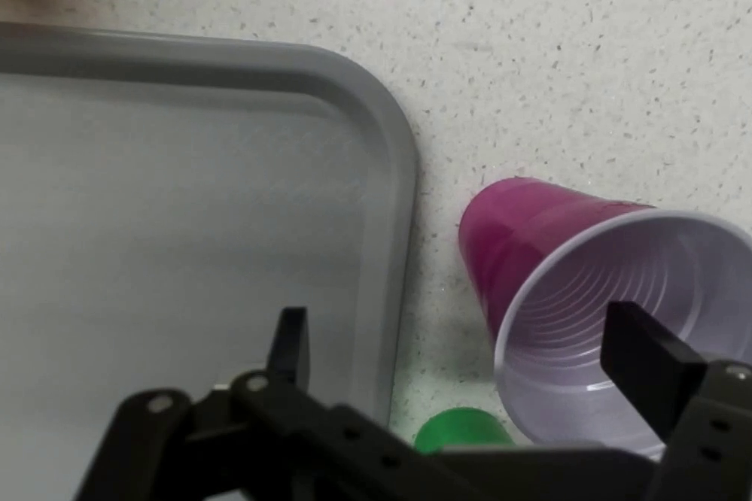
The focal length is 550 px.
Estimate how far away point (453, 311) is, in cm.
29.9
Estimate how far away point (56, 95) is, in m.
0.240
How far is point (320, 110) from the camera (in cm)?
25.2
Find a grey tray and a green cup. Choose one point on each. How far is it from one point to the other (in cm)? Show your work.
Grey tray: pixel (138, 189), depth ~ 25.8 cm
Green cup: pixel (463, 426), depth ~ 30.9 cm
Offset in the image plane ~ 20.6 cm
Depth offset = 30.9 - 25.8 = 5.1 cm
Distance = sqrt(offset in the image plane**2 + depth offset**2) = sqrt(20.6**2 + 5.1**2) = 21.2 cm
